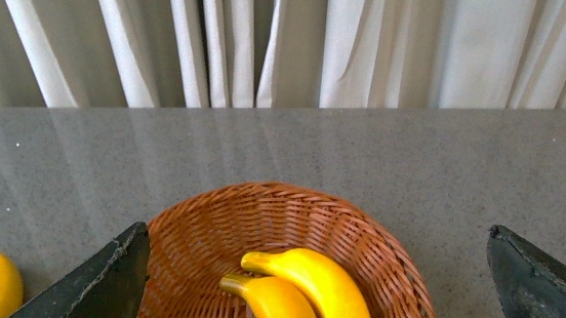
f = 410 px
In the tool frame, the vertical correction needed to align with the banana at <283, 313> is 7 in down.
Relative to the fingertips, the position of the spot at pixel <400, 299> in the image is lower.
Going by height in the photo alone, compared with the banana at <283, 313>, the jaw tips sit higher.
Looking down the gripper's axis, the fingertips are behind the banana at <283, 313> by 4 in.
